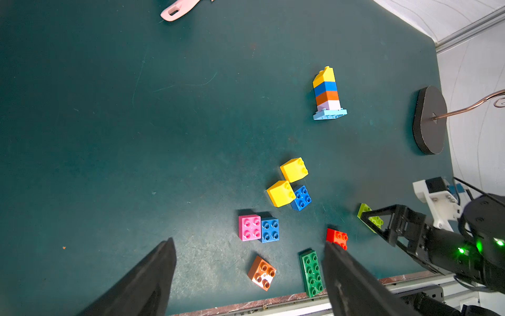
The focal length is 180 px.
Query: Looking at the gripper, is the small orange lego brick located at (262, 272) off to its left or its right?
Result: Right
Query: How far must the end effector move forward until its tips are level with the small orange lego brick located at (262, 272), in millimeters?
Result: Approx. 101 mm
